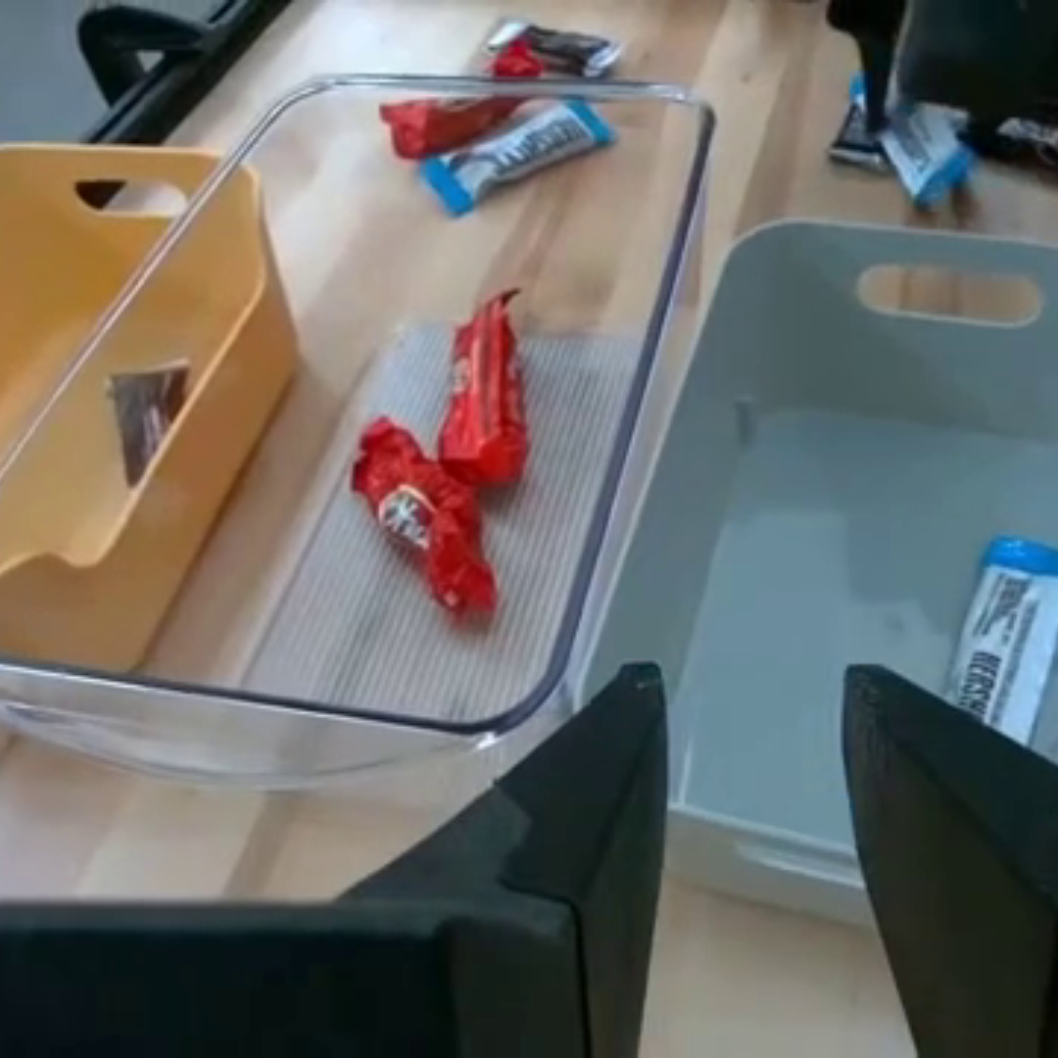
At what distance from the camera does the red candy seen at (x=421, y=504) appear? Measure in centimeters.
31.4 centimeters
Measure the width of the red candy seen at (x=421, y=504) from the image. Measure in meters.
0.029 meters
